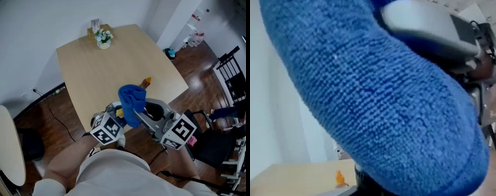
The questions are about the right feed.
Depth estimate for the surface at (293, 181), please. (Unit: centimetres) Depth: 42.2 cm.
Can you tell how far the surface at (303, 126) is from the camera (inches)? Roughly 40.0 in from the viewpoint.
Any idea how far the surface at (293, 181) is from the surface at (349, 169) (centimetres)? Around 34.8 cm.
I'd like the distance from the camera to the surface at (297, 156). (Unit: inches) Somewhere near 37.4 in.
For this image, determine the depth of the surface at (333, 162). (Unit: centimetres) I'd estimate 66.9 cm.
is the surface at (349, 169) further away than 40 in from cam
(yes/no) no
